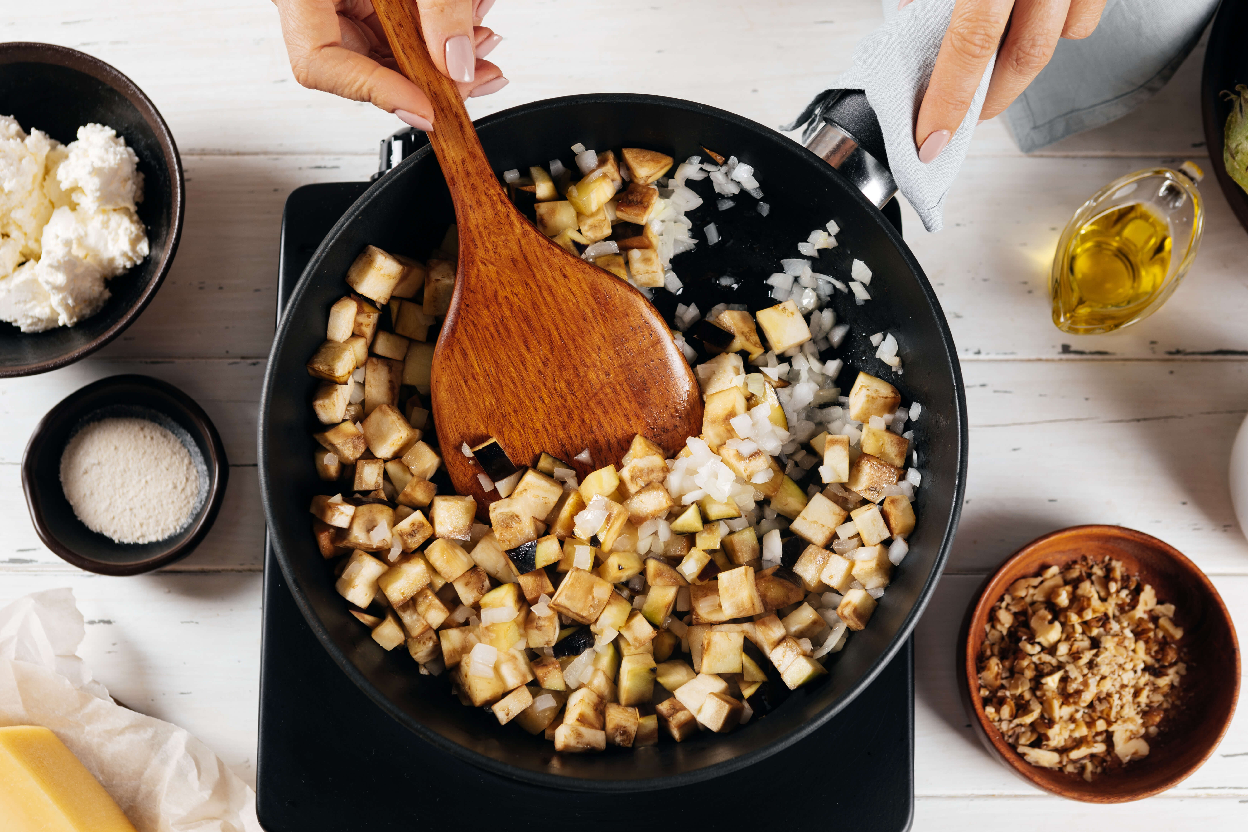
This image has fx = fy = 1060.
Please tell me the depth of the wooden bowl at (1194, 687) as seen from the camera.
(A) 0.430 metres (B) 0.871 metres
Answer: (A)
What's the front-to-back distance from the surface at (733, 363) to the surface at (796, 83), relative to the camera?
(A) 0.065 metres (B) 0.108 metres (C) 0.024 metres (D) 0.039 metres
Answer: (A)
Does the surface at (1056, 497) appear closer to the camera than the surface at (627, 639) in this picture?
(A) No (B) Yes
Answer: (A)
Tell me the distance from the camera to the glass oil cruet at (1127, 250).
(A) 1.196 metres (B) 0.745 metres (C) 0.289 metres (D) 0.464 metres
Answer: (D)
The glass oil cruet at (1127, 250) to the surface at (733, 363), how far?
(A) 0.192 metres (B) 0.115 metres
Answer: (A)
